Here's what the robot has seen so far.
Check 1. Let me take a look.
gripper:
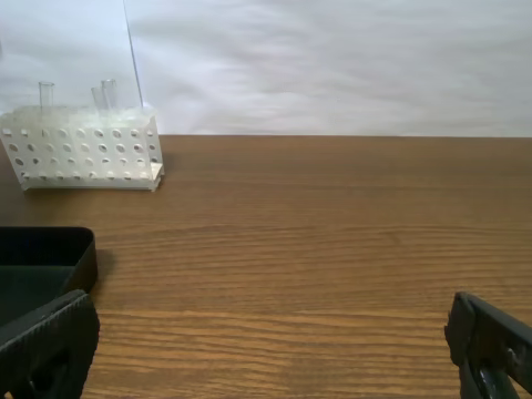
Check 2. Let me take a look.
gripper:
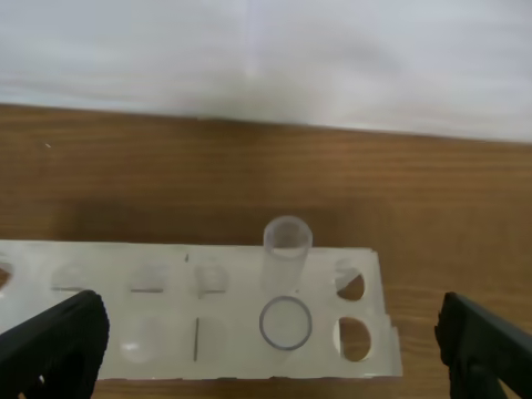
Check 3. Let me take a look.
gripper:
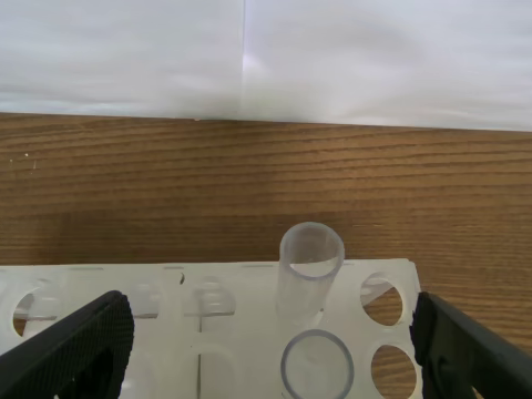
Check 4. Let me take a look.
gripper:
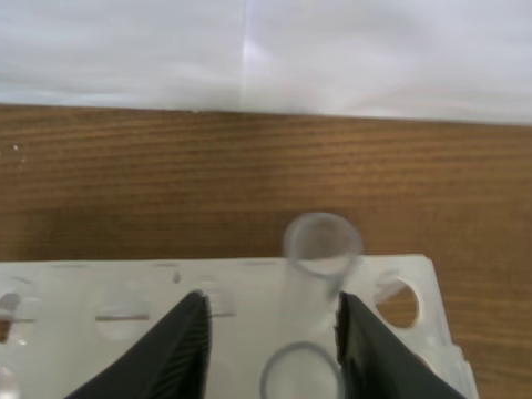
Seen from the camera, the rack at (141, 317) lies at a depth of 11 cm.
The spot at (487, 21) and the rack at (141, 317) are 24 cm apart.
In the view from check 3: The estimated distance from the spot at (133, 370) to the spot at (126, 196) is 14 cm.
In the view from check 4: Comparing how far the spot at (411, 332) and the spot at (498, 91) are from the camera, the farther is the spot at (498, 91).
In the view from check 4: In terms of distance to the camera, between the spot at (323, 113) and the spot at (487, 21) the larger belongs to the spot at (323, 113).
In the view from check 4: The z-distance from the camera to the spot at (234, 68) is 23 cm.
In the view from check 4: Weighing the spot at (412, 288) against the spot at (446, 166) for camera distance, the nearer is the spot at (412, 288).
